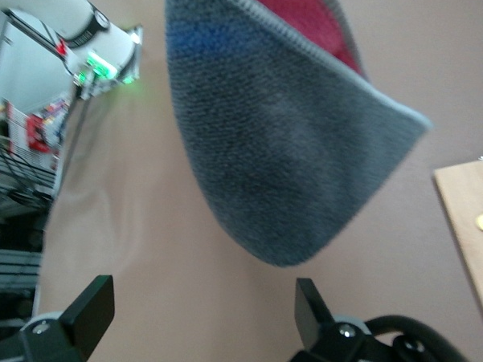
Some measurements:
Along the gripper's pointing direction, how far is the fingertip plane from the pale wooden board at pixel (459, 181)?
28.1 cm
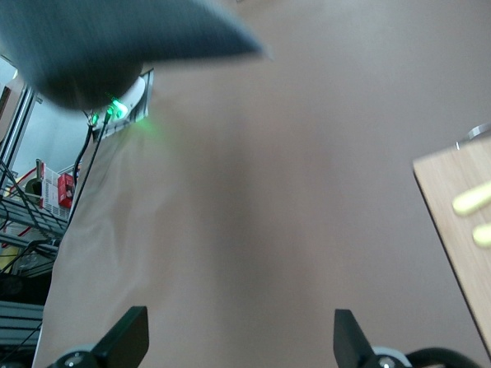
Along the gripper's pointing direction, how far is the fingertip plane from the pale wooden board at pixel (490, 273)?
20.7 cm
